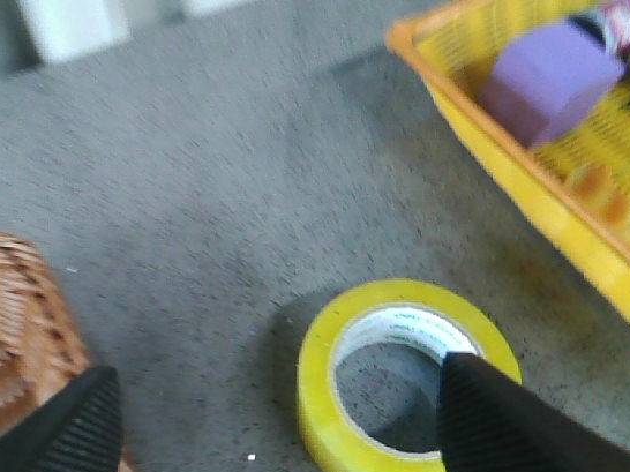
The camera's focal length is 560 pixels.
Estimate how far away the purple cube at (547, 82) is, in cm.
41.1
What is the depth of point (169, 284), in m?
0.367
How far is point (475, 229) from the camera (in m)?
0.397
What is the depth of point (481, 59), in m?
0.469
